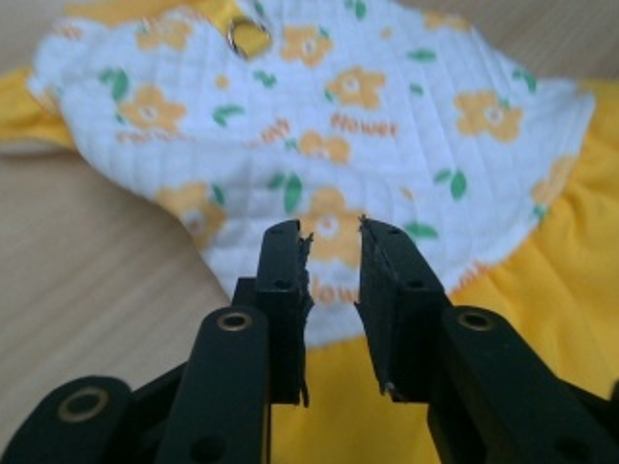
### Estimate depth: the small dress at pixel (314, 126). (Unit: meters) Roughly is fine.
Approximately 0.19 meters

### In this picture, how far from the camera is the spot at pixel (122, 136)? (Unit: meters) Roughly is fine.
Approximately 0.16 meters

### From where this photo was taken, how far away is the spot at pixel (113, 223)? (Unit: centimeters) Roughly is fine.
Approximately 17 centimeters

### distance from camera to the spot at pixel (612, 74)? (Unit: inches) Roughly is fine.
Approximately 9 inches

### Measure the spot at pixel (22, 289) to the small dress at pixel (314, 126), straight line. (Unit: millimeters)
Approximately 135 millimeters

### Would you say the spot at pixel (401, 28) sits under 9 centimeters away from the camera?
No

